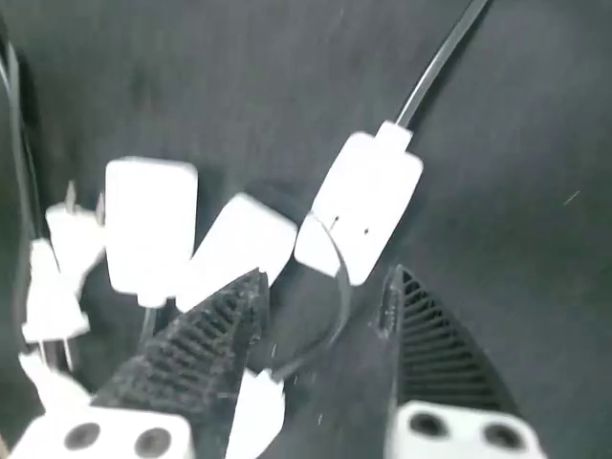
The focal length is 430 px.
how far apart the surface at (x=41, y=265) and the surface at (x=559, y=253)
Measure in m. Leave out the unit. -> 0.214
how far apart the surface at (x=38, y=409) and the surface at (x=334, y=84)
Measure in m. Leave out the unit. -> 0.203
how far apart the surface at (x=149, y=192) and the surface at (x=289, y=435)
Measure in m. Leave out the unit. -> 0.130
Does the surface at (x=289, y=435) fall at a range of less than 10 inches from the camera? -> Yes.
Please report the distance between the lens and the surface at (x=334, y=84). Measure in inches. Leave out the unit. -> 6.5
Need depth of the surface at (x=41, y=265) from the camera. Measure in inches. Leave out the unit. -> 7.2
